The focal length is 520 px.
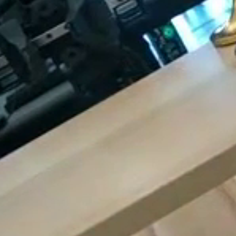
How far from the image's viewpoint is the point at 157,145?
0.243 metres

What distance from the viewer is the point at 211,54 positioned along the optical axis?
13.55 inches

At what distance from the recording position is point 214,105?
249mm

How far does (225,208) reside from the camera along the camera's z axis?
451 millimetres

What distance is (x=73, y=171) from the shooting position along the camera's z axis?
277mm

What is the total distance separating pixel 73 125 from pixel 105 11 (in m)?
0.210

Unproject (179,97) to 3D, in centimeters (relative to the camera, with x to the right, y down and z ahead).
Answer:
(3.6, -1.2, 29.6)

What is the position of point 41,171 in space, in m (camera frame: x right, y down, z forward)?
(-0.041, 0.031, 0.309)

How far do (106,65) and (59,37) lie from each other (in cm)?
14.9

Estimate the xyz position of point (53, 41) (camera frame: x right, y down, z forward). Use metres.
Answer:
(-0.060, -0.074, 0.558)

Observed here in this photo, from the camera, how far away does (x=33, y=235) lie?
0.224 metres

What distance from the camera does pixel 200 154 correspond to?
0.204 meters

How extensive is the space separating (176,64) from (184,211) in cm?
17.4

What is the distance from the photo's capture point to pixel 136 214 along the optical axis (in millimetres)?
200

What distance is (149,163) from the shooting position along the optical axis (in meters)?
0.226
